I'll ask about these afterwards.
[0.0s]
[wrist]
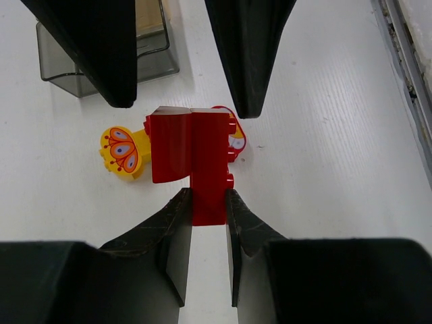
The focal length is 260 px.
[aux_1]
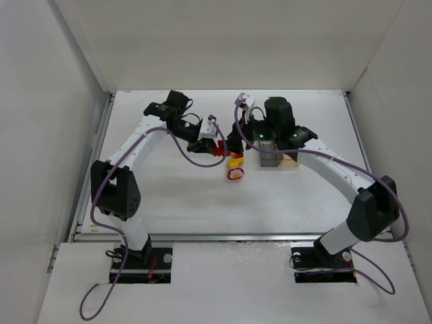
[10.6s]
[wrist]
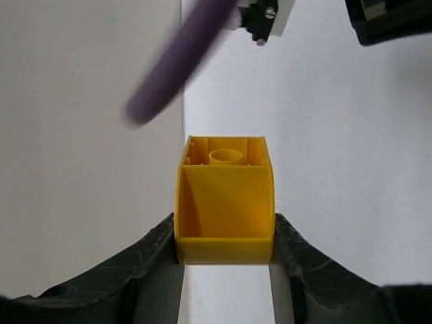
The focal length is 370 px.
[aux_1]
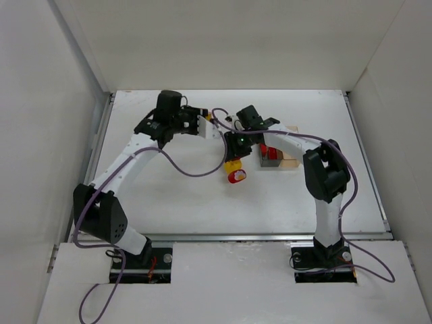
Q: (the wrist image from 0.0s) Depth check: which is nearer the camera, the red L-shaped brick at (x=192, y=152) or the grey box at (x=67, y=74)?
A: I'd say the red L-shaped brick.
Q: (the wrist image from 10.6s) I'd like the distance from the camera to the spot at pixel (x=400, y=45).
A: Depth: 31.5 centimeters.
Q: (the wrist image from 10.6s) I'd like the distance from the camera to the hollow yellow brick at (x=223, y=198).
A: 12.6 centimeters from the camera.
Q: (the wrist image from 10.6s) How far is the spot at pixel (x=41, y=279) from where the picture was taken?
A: The spot at pixel (x=41, y=279) sits about 44.5 centimeters away.
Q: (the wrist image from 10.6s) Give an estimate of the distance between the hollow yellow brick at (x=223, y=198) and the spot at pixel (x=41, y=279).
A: They're about 40.4 centimeters apart.
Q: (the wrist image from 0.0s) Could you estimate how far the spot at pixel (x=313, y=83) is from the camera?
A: Roughly 33.7 centimeters from the viewpoint.
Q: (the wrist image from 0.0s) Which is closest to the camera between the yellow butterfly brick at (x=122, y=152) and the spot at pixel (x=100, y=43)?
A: The spot at pixel (x=100, y=43) is in front.
